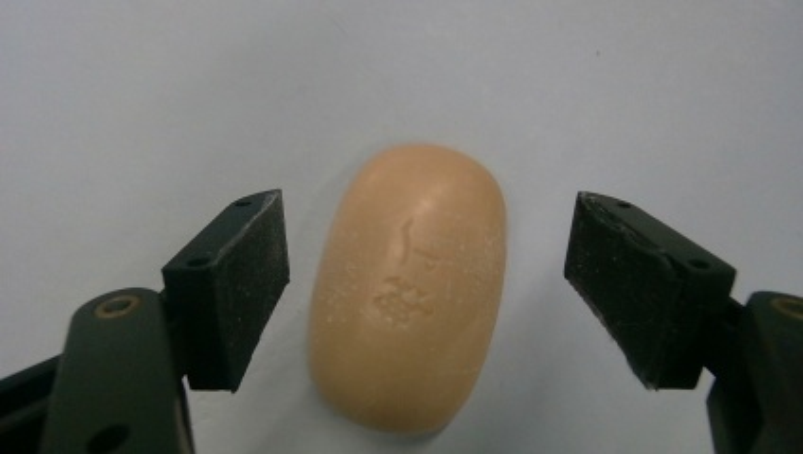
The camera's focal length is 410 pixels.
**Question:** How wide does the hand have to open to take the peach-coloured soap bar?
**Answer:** Approximately 5.6 cm

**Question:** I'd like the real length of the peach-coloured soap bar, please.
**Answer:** Approximately 9.1 cm

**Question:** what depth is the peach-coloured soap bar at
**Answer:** Approximately 12.3 cm

